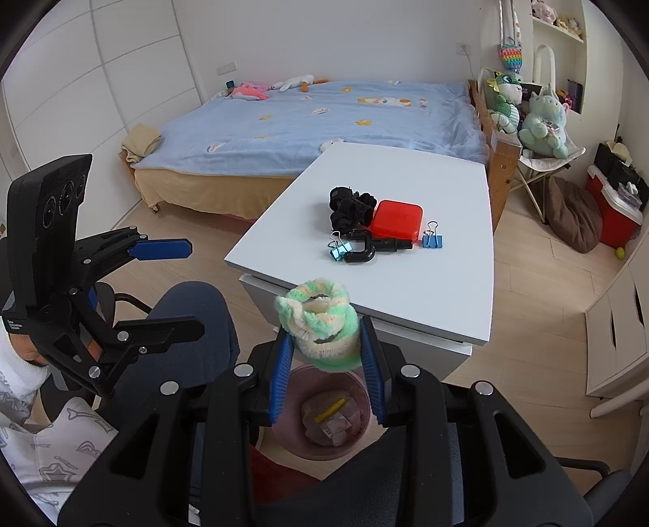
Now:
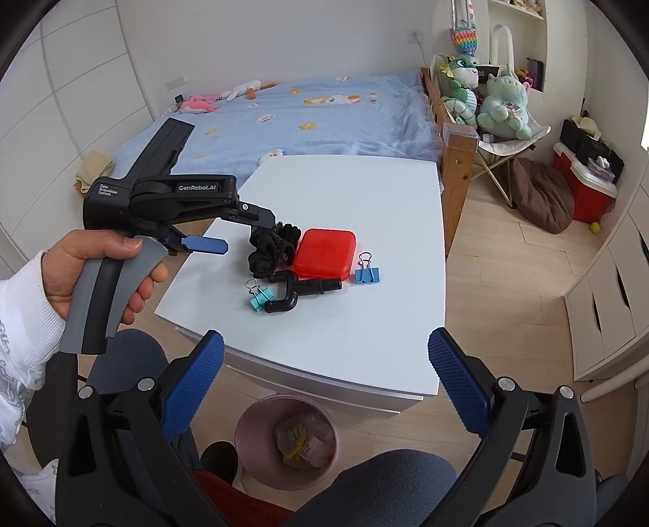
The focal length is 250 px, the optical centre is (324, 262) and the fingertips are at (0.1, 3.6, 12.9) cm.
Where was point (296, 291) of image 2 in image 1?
[374, 246]
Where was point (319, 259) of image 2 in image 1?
[394, 223]
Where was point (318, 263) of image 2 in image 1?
[392, 226]
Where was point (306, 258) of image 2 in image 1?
[382, 221]
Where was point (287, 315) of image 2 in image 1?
[364, 266]
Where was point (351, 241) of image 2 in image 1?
[420, 213]
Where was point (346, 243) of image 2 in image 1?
[416, 214]
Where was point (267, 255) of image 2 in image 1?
[349, 214]
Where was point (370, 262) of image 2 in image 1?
[435, 230]
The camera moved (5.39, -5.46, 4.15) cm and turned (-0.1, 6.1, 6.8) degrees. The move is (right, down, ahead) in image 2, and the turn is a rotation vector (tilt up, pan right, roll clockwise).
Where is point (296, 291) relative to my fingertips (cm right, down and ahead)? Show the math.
Match in image 1: (374, 246)
Lens distortion: small
Without the rotation = (374, 246) rotated by (0.1, -6.1, -6.8) degrees = (345, 242)
Shift in x = 345 − 296 = 49 px
Pixels from centre = 345 − 324 = 21 px
Depth = (focal length × move right − pixels from centre × move ahead) / shift = (250 × 5.39 − 21 × 4.15) / 49 = (1347.5 − 87.15) / 49 = 1260.35 / 49 = 25.7 cm
Right of the camera = (x − centre x) × depth / focal length = (296 − 324) × 25.7 / 250 = -2.9 cm
Down from the camera = (y − centre y) × depth / focal length = (291 − 262) × 25.7 / 250 = 3.0 cm
Offset = (right, down, depth) − fingertips = (-2.9, 3.0, 25.7) − (0.1, 3.6, 12.9) = (-3.0, -0.6, 12.8) cm
Between the fingers? no
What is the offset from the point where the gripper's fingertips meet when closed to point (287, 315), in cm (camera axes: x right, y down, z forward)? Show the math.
Match in image 1: (364, 266)
Lens distortion: small
Without the rotation = (364, 266) rotated by (0.1, -6.1, -6.8) degrees = (337, 262)
Shift in y = 262 − 315 = -53 px
Pixels from centre = 262 − 262 = 0 px
Depth = (focal length × move down − pixels from centre × move ahead) / shift = (250 × (-5.46) − 0 × 4.15) / (-53) = (-1365 − 0) / (-53) = -1365 / (-53) = 25.8 cm
Right of the camera ≈ -3.9 cm
Down from the camera ≈ 5.6 cm
Offset = (right, down, depth) − fingertips = (-3.9, 5.6, 25.8) − (0.1, 3.6, 12.9) = (-4.0, 2.0, 12.9) cm
Between the fingers? no
